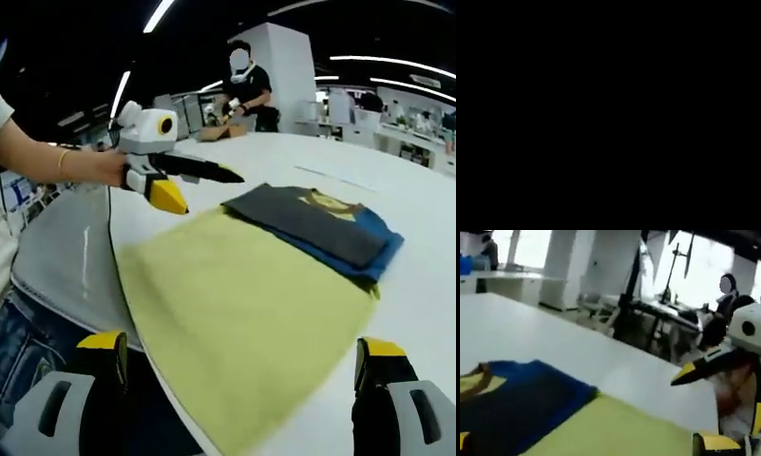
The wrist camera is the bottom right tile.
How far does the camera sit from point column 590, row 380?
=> about 0.380 m
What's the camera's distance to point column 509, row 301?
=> about 0.825 m
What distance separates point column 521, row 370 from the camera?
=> about 0.335 m
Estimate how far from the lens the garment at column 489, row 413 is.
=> about 0.209 m
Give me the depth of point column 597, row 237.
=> about 4.408 m
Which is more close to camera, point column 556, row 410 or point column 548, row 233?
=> point column 556, row 410
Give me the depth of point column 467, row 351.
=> about 0.340 m
